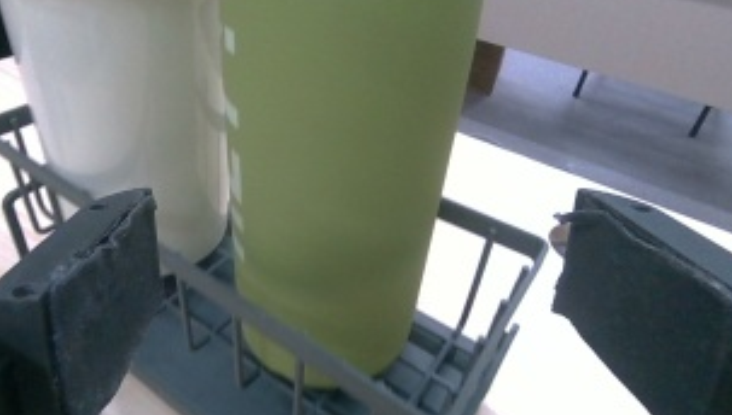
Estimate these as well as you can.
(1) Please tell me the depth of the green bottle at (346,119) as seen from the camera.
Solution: 0.126 m
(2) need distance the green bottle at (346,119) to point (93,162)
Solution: 0.117 m
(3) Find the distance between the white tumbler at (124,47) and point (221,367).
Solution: 0.143 m
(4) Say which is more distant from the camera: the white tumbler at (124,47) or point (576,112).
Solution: point (576,112)
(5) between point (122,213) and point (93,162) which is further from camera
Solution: point (93,162)
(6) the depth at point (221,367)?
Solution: 0.232 m
